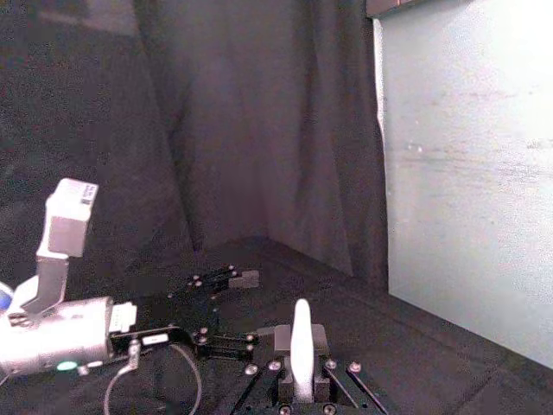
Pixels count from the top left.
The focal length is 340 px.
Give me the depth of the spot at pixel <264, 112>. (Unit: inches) 30.5
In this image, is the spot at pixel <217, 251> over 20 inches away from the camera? yes
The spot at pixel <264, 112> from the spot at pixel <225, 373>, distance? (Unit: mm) 555
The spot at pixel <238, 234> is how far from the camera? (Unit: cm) 85.5
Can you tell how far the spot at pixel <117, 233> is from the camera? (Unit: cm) 70.9
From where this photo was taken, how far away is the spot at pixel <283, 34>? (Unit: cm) 73.5
